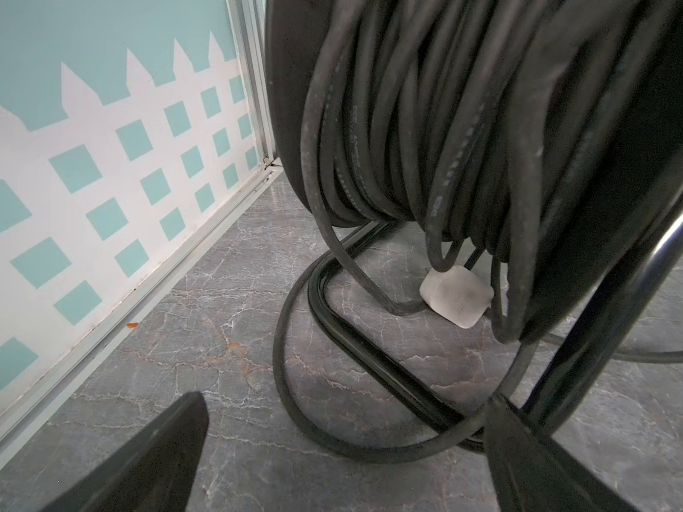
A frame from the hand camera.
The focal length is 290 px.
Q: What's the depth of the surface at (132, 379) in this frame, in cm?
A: The camera is 20.1 centimetres from the surface at (132, 379).
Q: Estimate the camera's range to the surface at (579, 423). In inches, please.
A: Roughly 7.2 inches.
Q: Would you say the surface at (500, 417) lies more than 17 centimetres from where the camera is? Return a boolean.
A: false
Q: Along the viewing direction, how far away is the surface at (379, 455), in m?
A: Maybe 0.167 metres.
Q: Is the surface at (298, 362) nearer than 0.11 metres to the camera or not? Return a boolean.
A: false
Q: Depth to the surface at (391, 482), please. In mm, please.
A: It's about 163 millimetres away.
